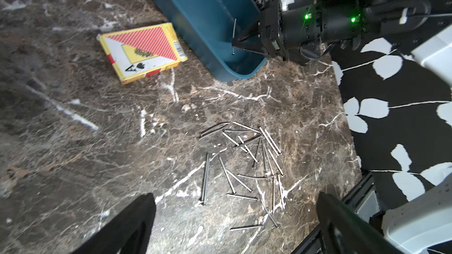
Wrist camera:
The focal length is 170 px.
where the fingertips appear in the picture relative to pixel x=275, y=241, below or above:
above
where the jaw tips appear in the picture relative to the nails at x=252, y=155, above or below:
below
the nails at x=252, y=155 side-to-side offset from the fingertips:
3.3cm right
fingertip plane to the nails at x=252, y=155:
21.2cm
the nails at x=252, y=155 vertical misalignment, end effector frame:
15.9cm down
